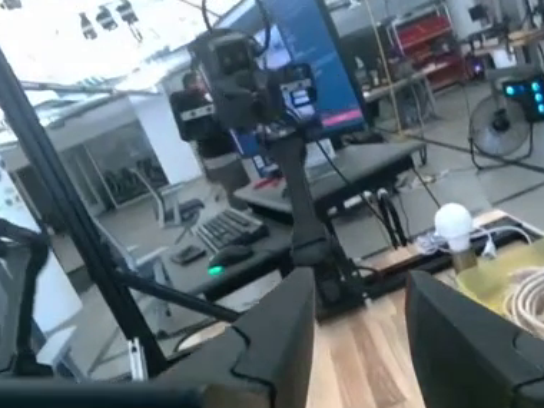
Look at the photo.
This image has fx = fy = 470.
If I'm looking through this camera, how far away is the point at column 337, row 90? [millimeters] 1111 mm, roughly.
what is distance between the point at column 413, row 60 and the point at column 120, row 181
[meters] Around 3.220 m, point to point.
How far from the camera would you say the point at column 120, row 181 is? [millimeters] Estimated at 4677 mm.
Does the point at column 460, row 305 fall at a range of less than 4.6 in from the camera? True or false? true
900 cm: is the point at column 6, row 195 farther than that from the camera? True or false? false
